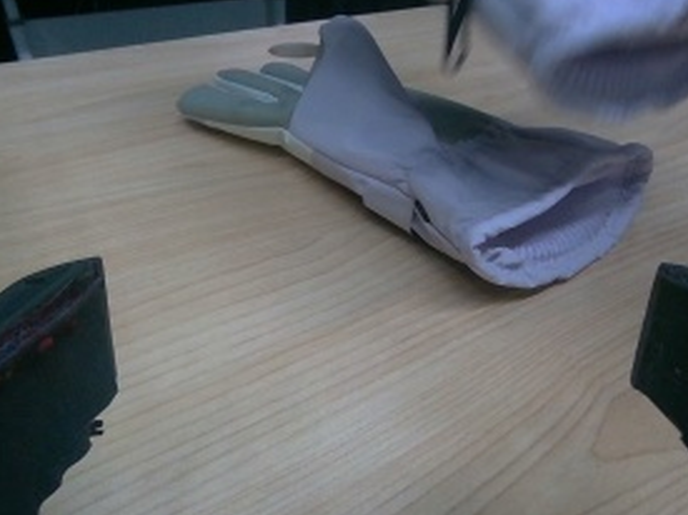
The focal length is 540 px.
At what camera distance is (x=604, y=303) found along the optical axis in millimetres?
204

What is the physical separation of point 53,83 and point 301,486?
0.366 metres

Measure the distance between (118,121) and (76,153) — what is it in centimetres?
4.8

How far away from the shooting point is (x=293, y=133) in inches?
10.76

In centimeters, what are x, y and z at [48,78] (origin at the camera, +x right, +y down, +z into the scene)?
(-21.9, -13.3, 39.4)

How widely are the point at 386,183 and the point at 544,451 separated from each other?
0.126m

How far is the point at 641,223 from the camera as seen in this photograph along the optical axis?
0.250 metres

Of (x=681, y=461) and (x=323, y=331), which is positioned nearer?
(x=681, y=461)

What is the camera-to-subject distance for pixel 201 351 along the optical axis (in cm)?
17.7

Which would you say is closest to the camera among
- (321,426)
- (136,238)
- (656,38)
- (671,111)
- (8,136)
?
(321,426)

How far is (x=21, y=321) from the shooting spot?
0.217 feet

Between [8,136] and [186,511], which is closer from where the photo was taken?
[186,511]

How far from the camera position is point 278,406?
16.0 cm

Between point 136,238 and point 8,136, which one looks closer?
point 136,238

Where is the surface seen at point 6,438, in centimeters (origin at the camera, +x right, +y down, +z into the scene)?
(-3.9, 2.1, 6.1)

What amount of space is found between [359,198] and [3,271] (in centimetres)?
15.5

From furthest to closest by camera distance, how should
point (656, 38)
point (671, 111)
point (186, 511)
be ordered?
point (671, 111) → point (656, 38) → point (186, 511)

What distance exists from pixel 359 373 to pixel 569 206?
0.119m

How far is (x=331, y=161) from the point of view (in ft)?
0.848

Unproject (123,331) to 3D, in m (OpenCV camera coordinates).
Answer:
(-0.076, 0.025, 0.183)

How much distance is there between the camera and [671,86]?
0.207 metres

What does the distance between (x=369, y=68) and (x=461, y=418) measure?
0.614 feet

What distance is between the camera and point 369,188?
0.785 feet
